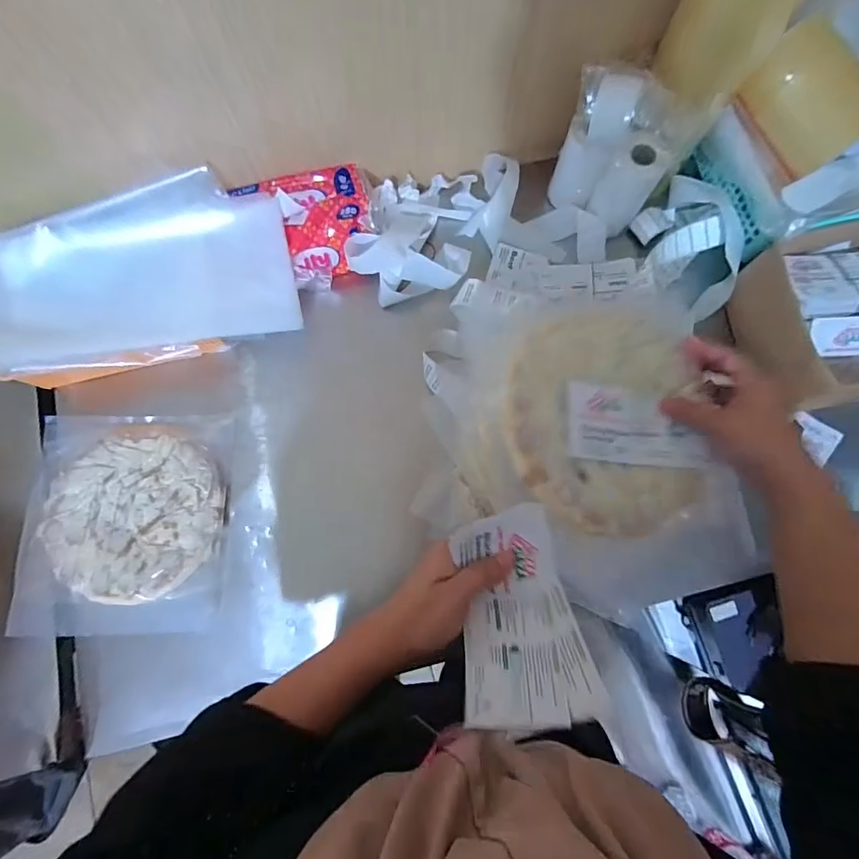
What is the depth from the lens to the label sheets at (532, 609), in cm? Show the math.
Edges: (471, 523), (542, 731)
Actual size across the view ≈ 15.4 cm
Apparent size = √((542 − 471)² + (731 − 523)²) = 220 px
Focal length ≈ 460 px
Distance = focal length × actual size ÷ apparent size = 460 × 15.4 ÷ 220 = 32.2 cm
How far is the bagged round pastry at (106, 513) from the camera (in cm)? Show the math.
Edges: (23, 524), (228, 524)
Actual size across the view ≈ 24.1 cm
Apparent size = 228 − 23 = 205 px
Distance = focal length × actual size ÷ apparent size = 460 × 24.1 ÷ 205 = 54.1 cm
